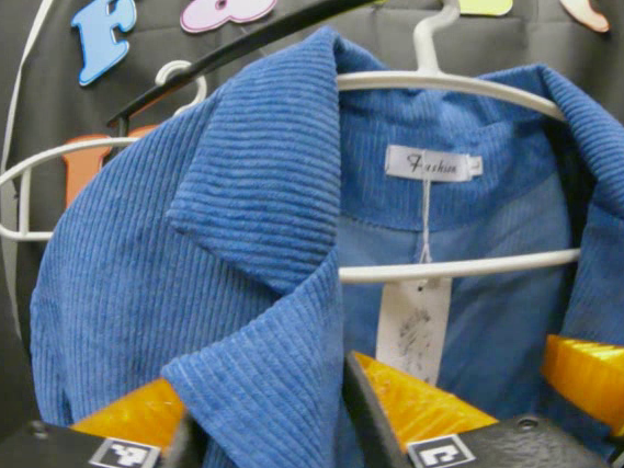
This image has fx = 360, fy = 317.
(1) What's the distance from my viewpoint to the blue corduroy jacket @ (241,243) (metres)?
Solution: about 0.10 m
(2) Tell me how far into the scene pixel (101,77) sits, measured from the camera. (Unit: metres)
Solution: about 0.60 m
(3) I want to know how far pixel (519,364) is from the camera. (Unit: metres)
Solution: about 0.15 m
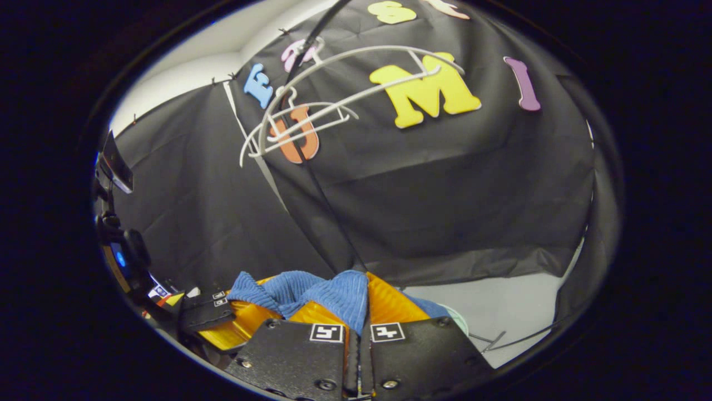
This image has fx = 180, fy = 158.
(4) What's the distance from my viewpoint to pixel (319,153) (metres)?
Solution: about 0.81 m
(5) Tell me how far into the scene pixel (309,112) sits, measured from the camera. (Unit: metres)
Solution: about 0.71 m
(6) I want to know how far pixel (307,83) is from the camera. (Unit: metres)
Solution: about 0.63 m
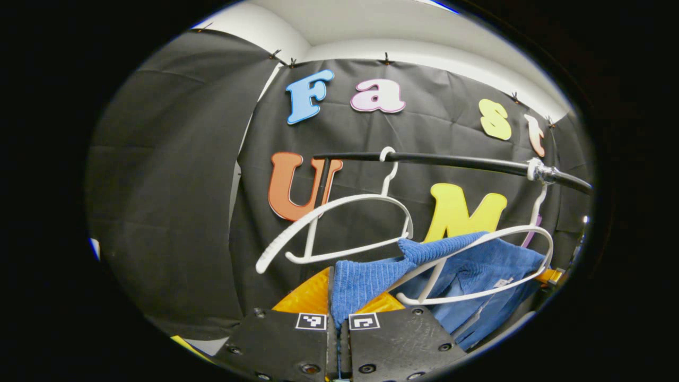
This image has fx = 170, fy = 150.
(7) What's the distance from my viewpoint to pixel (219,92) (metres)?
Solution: about 0.46 m
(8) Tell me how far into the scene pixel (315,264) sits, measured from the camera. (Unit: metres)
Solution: about 0.58 m
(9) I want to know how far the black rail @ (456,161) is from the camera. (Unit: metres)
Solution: about 0.18 m
